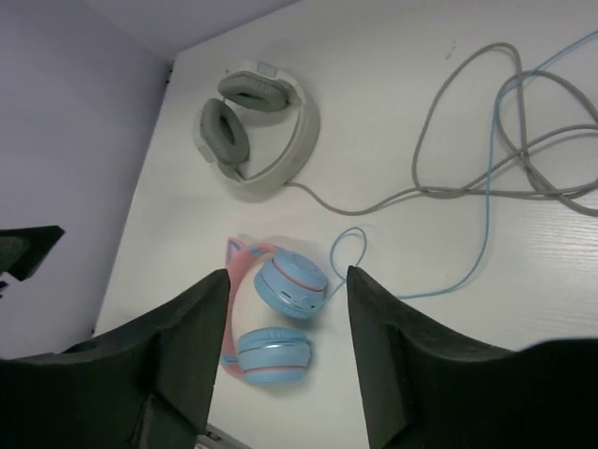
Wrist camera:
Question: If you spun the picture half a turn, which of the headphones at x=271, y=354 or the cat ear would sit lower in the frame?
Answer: the cat ear

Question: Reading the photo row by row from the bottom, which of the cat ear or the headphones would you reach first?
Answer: the headphones

